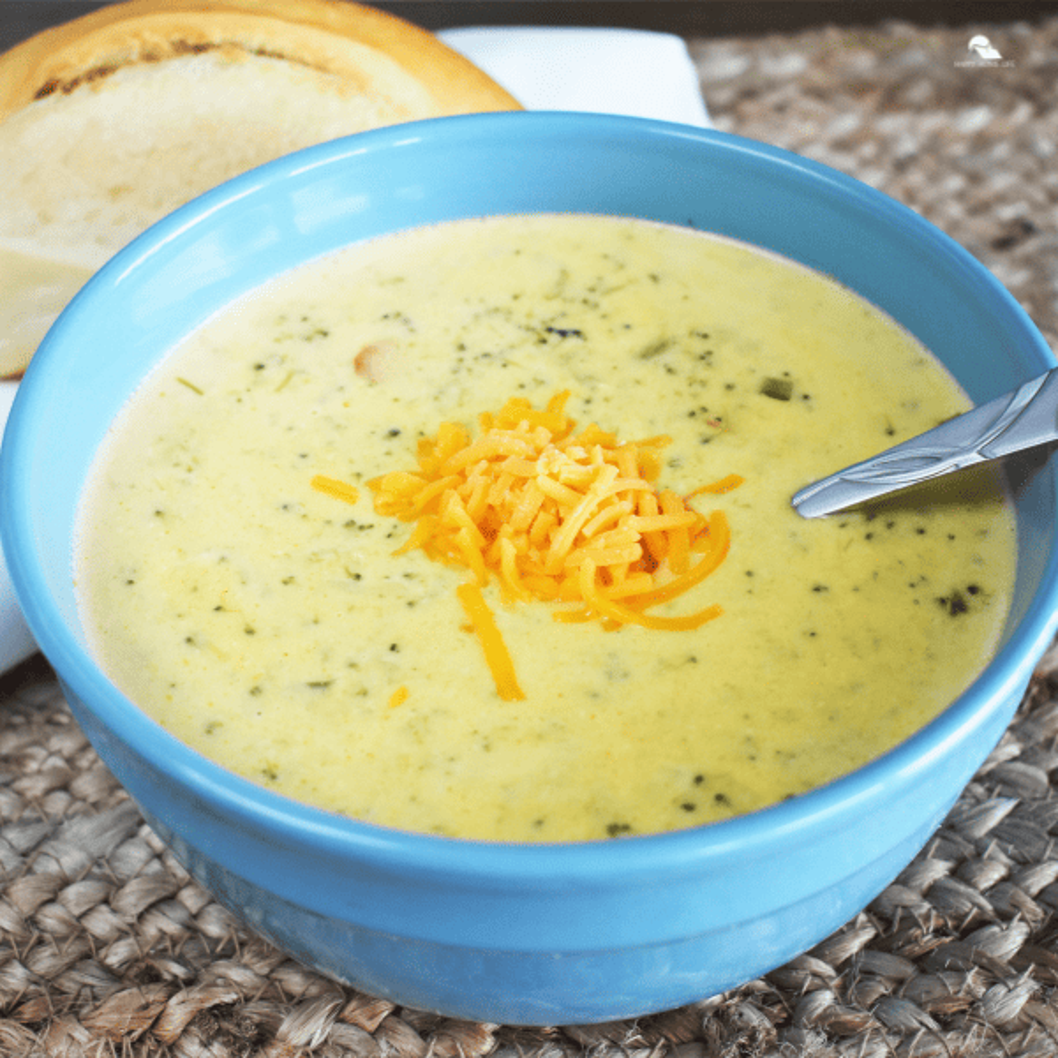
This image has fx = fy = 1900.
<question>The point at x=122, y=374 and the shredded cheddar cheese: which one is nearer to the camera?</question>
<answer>The shredded cheddar cheese.</answer>
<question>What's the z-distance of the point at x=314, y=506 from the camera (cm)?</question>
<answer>27.8 centimetres.</answer>
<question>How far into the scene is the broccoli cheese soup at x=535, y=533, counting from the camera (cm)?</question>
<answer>25.9 centimetres.</answer>
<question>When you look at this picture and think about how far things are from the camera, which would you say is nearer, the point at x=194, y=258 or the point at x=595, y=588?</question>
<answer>The point at x=595, y=588.</answer>
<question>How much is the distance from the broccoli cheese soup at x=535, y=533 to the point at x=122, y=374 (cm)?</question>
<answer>8.0 centimetres.</answer>
